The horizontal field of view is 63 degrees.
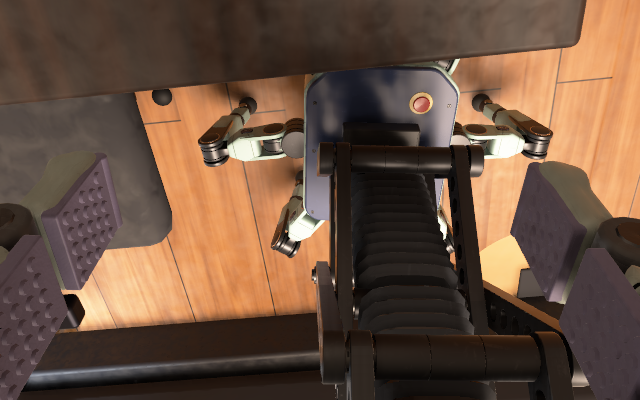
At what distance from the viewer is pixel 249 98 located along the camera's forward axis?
4.383 ft

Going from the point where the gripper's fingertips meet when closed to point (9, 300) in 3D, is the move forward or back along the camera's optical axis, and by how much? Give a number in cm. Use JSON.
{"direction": "back", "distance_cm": 4.6}

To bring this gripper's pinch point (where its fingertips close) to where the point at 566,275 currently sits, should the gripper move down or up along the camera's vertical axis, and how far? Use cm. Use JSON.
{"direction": "down", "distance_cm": 1.9}

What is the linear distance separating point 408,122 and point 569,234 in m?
0.99

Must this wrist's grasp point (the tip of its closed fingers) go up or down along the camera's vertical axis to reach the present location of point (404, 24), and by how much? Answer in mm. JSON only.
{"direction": "up", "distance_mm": 170}

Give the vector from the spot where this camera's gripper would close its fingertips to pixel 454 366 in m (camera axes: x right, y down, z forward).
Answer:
(0.128, 0.160, 0.357)

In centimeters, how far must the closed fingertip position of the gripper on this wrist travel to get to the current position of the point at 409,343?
40.0

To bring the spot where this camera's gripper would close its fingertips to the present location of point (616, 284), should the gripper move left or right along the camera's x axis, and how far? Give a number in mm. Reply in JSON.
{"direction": "right", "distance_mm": 55}

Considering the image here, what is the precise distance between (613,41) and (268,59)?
110.5cm

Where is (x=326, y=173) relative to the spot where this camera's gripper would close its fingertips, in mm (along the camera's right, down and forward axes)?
(11, -40, 693)

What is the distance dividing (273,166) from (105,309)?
32.25 inches

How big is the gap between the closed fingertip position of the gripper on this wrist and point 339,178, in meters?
0.66

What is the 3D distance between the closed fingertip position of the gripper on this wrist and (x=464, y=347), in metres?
0.41

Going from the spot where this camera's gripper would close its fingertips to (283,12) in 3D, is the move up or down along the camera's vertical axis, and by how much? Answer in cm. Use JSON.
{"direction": "up", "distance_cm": 17.9}

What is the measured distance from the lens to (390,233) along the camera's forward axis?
799 mm

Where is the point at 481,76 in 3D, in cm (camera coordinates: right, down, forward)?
(41.0, -31.3, 133.6)

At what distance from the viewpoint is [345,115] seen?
3.520 feet

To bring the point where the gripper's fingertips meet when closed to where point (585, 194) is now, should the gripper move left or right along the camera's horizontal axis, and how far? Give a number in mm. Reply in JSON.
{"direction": "right", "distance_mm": 61}

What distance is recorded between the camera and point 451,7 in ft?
1.67

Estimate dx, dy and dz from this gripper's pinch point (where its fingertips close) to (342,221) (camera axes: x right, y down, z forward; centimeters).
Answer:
(3.4, 3.4, 63.1)
